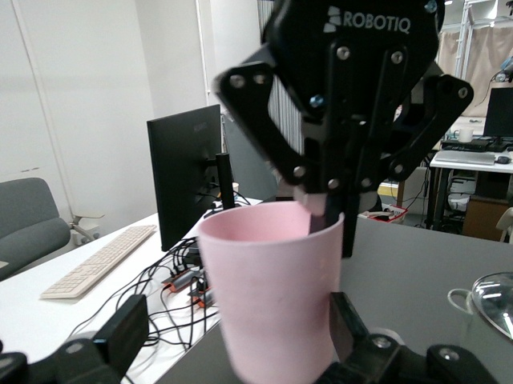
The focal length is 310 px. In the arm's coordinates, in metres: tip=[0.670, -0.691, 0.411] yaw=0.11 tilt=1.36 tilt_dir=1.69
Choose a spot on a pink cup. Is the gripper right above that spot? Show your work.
Pink cup: pixel (273, 272)
Going straight down, the gripper lands at: (239, 312)
Error right in the picture ≈ 0.019 m
Error up in the picture ≈ -0.017 m, ignoring height (the point only appears above the landing spot because of the viewpoint)
Picture right, in the arm's axes = (cos(yaw), sin(yaw)) = (cos(0.11), sin(0.11)) = (0.994, 0.110)
Picture up, in the arm's axes = (-sin(yaw), cos(yaw)) = (-0.110, 0.994)
Move = error right × picture right + error up × picture up = 0.019 × (0.994, 0.110) + (-0.017) × (-0.110, 0.994) = (0.021, -0.015) m
New position = tip + move = (0.670, -0.691) + (0.021, -0.015) = (0.691, -0.706) m
Length of the move = √(0.021² + (-0.015)²) = 0.026 m
Lined up (within 0.02 m)? 0.026 ≥ 0.02, so no
